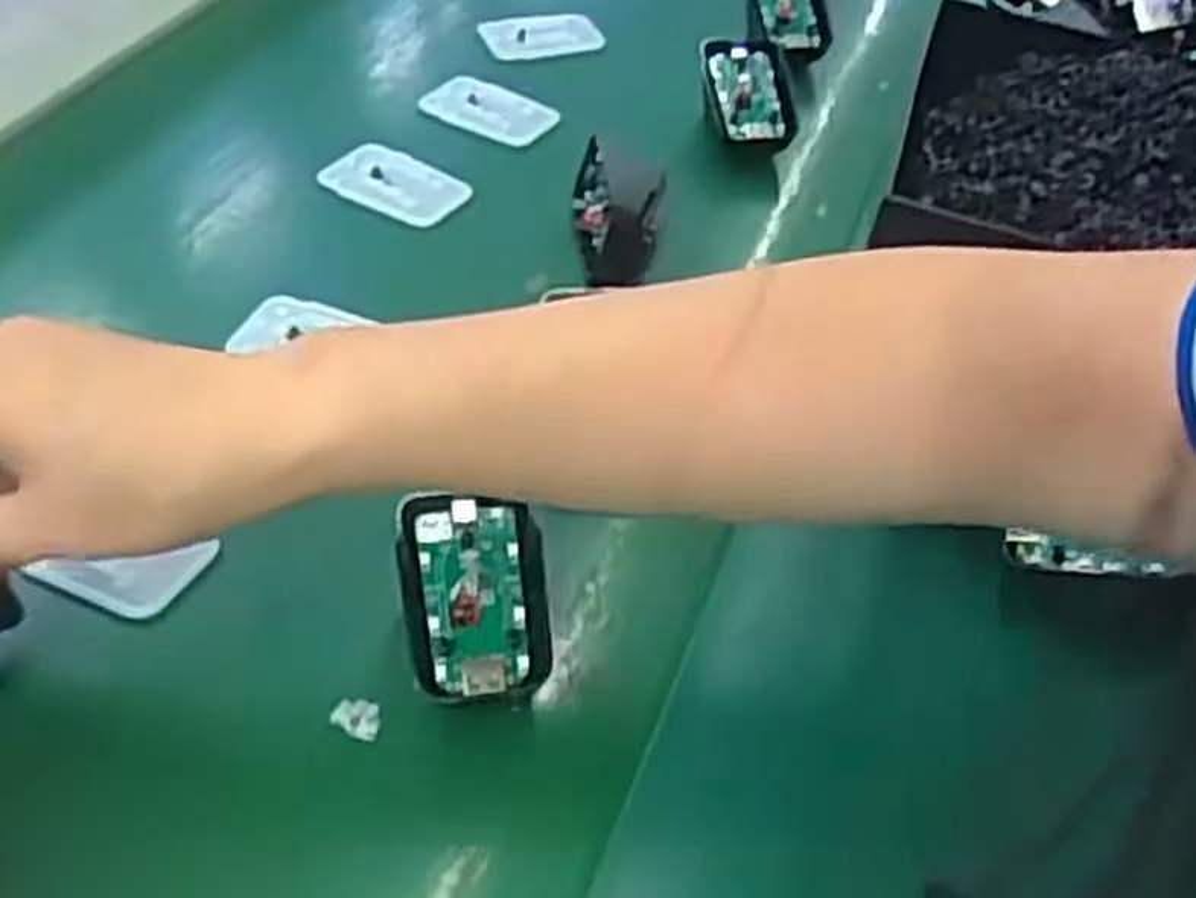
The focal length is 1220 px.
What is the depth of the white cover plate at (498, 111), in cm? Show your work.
Edge pixels: (433, 89), (548, 132)
Actual span ≈ 6.6 cm
Apparent span = √((548 − 433)² + (132 − 89)²) = 123 px
Distance from the camera = focal length × actual span ÷ apparent span = 1220 × 6.6 ÷ 123 = 65.5 cm
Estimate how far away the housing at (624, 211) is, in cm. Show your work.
Edge pixels: (622, 153), (602, 287)
Actual span ≈ 6.2 cm
Apparent span = √((622 − 602)² + (287 − 153)²) = 135 px
Distance from the camera = focal length × actual span ÷ apparent span = 1220 × 6.2 ÷ 135 = 56.0 cm
